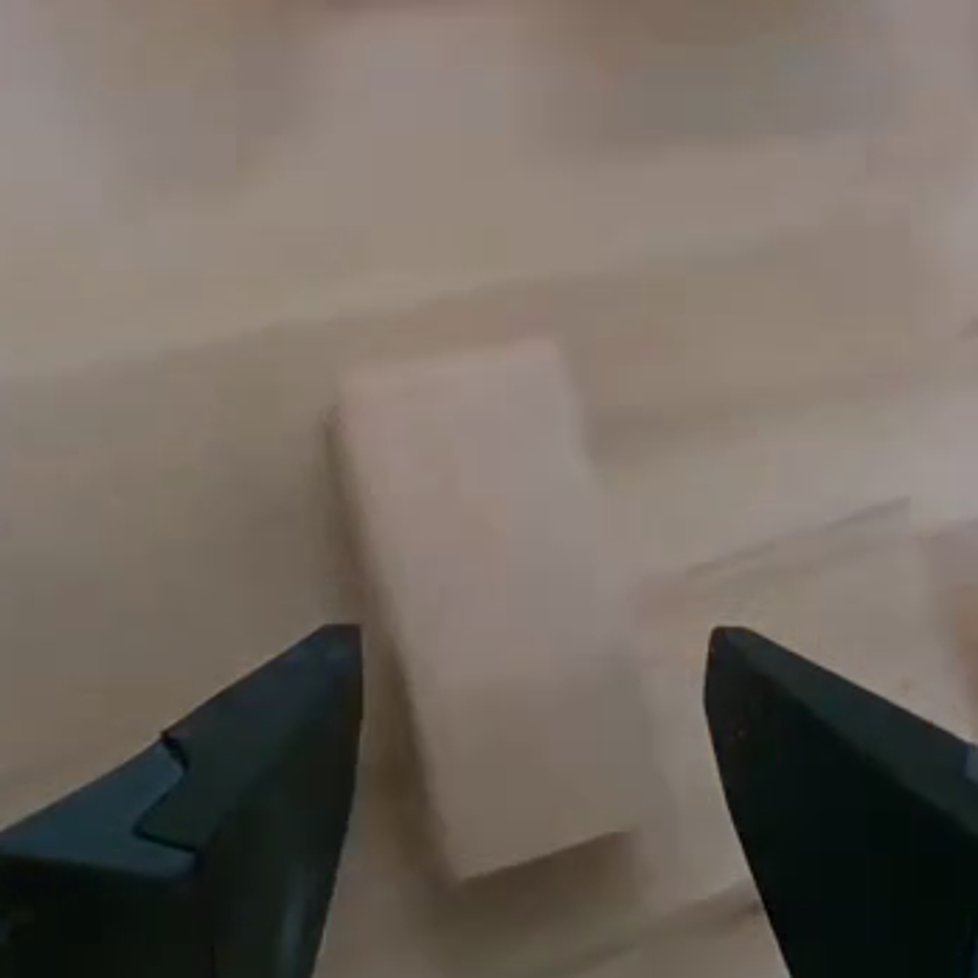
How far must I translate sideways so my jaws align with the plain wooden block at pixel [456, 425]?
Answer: left 12 millimetres
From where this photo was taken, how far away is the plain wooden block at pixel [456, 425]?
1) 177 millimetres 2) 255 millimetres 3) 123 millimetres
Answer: 3
